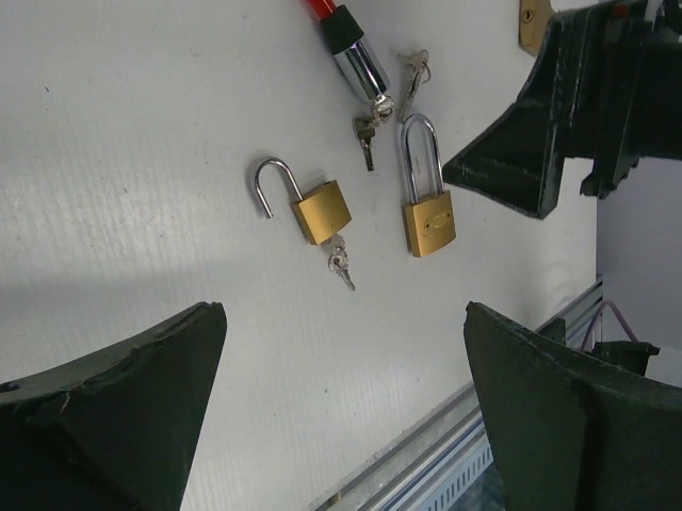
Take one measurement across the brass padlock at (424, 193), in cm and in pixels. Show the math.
Actual size ~ 11.8 cm
Edge pixels: (414, 114), (433, 251)
Size in pixels = sqrt((433 - 414)**2 + (251 - 114)**2) = 138 px
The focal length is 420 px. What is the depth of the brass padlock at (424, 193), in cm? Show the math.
Distance = focal length * actual size / size in pixels = 420 * 11.8 / 138 = 35.9 cm
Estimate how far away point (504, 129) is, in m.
0.23
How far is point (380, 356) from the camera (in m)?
0.35
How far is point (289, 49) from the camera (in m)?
0.26
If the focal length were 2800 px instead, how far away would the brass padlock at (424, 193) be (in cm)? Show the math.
Distance = focal length * actual size / size in pixels = 2800 * 11.8 / 138 = 239.4 cm
